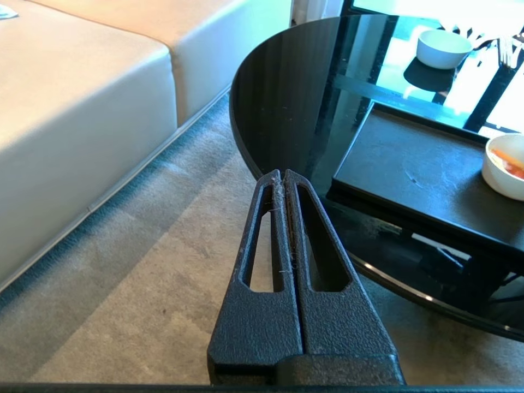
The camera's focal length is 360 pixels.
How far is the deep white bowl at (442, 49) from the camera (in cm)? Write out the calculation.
Actual span ≈ 10.9 cm
Endpoints: (417, 44), (467, 54)
Span in the image = √((467 - 417)² + (54 - 44)²) = 51 px
Depth = focal length · actual span / span in the image = 360 · 10.9 / 51 = 76.9 cm
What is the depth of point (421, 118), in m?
0.652
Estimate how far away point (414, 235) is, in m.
0.486
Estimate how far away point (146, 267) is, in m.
0.931
